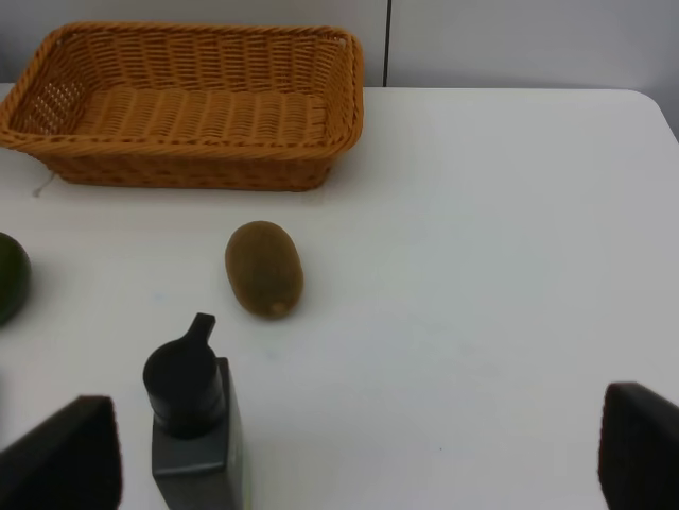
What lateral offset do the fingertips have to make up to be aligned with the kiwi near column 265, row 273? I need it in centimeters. Relative to the jaws, the side-to-side position of the kiwi near column 265, row 273 is 5.3 centimeters to the left.
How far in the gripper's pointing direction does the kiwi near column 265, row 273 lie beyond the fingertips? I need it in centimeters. In the pointing direction, the distance still to close between the jaws and the kiwi near column 265, row 273 is 30.7 centimeters.
